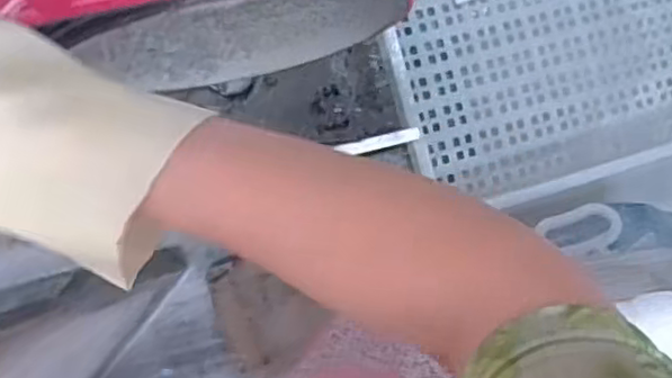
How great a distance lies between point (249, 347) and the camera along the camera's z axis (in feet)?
3.712

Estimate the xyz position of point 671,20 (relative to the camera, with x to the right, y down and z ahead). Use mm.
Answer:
(492, -248, 972)

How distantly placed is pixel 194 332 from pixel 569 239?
0.640m

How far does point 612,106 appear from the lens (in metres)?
0.981

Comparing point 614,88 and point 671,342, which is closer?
point 671,342

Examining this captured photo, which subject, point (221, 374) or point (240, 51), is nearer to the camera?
point (240, 51)

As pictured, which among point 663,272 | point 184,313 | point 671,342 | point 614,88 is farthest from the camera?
point 184,313

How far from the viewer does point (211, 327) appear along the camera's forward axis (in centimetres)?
119.3

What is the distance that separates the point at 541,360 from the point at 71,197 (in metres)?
0.180

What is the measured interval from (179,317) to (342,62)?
479 millimetres

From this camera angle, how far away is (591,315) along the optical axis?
9.58 inches

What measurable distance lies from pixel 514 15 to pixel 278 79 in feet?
1.353

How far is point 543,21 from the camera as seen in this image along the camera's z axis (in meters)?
0.994

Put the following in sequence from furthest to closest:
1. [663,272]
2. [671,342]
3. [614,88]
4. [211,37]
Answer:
1. [614,88]
2. [211,37]
3. [663,272]
4. [671,342]

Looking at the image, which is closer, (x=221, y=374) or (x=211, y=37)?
(x=211, y=37)

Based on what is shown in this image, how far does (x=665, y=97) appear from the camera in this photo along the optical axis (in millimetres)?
973

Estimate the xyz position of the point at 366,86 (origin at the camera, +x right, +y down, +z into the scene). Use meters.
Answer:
(0.053, -0.173, 1.197)

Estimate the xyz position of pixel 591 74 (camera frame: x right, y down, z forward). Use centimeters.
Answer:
(36.8, -16.5, 98.0)

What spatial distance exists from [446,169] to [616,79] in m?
0.284

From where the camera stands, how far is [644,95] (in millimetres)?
972

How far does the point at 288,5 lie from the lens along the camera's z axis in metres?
0.702

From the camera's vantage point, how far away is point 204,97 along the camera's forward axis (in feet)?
4.008

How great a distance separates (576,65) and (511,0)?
0.441ft
